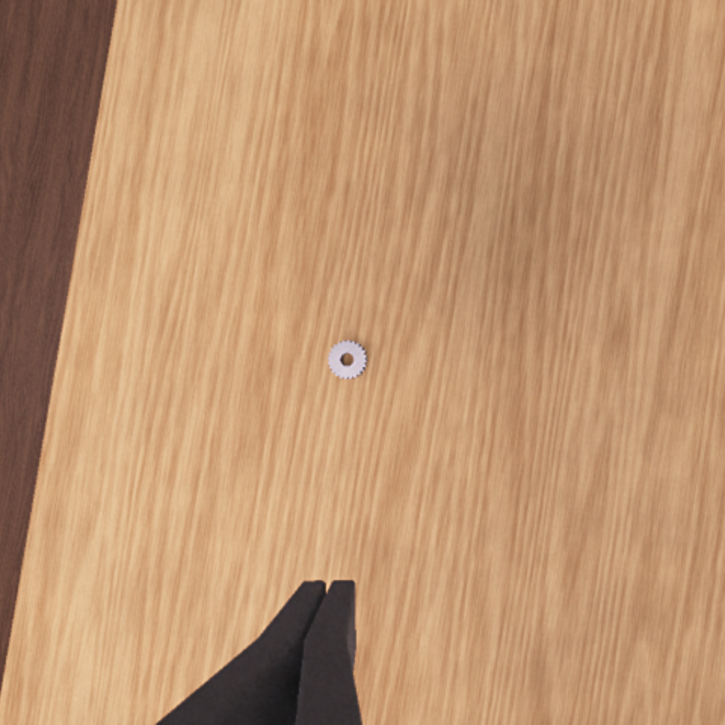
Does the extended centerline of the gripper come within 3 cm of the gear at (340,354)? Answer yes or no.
no
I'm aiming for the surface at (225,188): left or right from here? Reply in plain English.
From what I can see, left.
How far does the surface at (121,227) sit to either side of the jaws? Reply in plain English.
My estimate is 18.0 cm left.
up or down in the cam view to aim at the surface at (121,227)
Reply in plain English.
It's up.
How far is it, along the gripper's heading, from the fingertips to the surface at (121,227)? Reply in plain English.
28.2 cm ahead.
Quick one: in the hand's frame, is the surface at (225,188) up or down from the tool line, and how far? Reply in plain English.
Nudge it 16.3 cm up.
